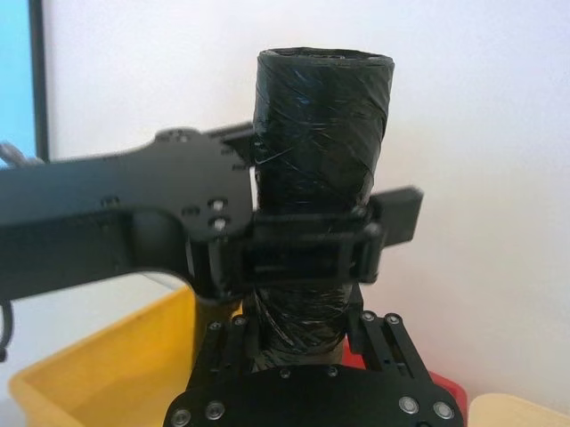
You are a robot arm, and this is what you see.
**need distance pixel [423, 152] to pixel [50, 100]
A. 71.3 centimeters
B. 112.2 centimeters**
A

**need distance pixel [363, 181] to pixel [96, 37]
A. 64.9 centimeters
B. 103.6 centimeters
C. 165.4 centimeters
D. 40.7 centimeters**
A

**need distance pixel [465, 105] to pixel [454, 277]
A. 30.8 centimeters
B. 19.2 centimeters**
B

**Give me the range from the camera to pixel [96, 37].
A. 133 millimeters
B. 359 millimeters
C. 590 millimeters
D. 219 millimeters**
C

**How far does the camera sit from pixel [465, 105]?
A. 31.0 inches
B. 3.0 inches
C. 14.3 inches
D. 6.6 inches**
C

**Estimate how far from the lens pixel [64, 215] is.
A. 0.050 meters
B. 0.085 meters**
B

